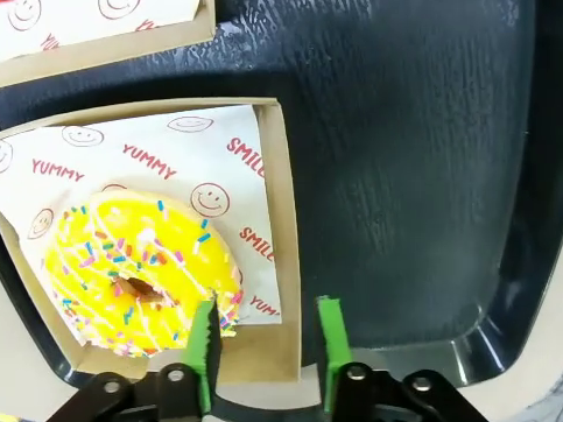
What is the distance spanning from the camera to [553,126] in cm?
15.7

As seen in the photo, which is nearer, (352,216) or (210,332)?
(210,332)

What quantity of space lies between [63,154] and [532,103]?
0.193 meters

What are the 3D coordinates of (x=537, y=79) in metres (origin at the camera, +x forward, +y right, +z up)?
(0.155, 0.112, 0.057)

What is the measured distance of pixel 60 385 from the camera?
282mm

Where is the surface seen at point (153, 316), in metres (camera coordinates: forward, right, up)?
(0.170, -0.054, -0.045)

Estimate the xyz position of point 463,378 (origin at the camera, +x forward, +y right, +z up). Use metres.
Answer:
(0.226, 0.110, -0.100)

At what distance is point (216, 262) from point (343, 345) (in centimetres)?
6.3

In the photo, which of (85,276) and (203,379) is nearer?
(203,379)

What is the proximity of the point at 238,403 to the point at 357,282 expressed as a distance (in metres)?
0.105

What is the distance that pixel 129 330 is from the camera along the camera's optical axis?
174 millimetres

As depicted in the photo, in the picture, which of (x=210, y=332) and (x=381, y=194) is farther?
(x=381, y=194)

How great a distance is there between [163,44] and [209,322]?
0.089 m

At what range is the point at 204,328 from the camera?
125 millimetres

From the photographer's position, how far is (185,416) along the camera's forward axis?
0.273 feet

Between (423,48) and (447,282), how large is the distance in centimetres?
12.4

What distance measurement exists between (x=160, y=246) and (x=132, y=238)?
0.011m

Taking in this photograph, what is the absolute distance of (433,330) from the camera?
0.765 feet

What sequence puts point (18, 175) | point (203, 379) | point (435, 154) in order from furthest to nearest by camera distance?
point (435, 154), point (18, 175), point (203, 379)

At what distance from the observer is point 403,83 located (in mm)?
162

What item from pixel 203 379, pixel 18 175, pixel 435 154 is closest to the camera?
pixel 203 379

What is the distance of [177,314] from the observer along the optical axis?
0.560ft

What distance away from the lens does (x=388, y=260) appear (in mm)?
206
